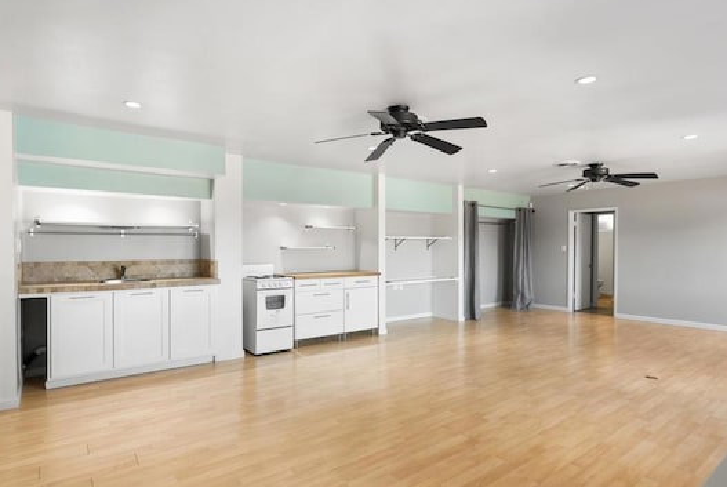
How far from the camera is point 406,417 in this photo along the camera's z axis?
3.31m

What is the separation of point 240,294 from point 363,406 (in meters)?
2.17

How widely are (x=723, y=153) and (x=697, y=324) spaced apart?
10.4 feet

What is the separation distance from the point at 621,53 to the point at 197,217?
4.44m

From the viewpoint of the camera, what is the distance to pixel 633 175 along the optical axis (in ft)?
17.8

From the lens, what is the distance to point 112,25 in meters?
2.14

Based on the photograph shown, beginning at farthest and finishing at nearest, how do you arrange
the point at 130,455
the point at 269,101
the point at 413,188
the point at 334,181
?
the point at 413,188, the point at 334,181, the point at 269,101, the point at 130,455

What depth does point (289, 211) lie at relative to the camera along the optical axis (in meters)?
6.06

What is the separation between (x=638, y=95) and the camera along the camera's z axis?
327 centimetres

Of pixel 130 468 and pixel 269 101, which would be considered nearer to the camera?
pixel 130 468

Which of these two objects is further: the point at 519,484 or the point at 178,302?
the point at 178,302

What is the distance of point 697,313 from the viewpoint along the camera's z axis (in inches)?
279

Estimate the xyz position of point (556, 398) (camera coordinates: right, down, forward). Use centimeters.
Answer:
(167, 135, 379)

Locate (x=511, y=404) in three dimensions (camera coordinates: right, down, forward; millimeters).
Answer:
(1220, 1347, 3612)

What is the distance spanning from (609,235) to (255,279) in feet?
30.8

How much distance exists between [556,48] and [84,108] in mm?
3376

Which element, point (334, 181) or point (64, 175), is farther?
point (334, 181)

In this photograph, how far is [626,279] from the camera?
782 cm

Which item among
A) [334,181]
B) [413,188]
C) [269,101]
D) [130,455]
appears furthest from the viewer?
[413,188]

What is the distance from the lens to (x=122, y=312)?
409cm

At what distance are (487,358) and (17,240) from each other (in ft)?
16.0

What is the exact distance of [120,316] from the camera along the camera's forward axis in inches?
160

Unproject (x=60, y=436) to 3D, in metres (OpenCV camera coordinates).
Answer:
(-2.13, 1.35, 2.87)
